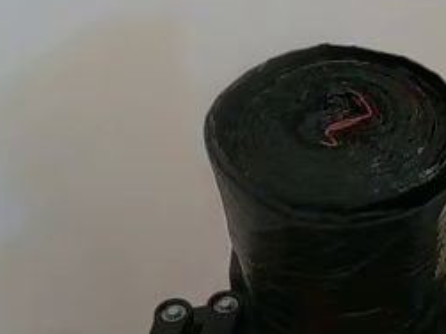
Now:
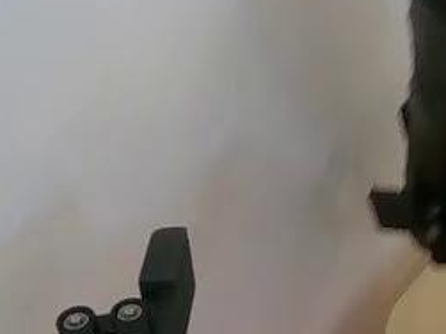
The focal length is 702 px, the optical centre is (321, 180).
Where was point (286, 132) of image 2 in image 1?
hidden
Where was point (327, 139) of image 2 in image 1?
hidden
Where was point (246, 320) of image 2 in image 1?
hidden
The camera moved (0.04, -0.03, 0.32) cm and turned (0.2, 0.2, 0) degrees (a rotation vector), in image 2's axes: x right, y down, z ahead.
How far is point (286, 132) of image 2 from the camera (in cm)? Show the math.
Match in image 1: hidden, so can't triangulate
Estimated depth ~ 27.7 cm
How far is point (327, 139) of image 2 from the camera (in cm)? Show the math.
Match in image 1: hidden, so can't triangulate
Estimated depth ~ 30.1 cm
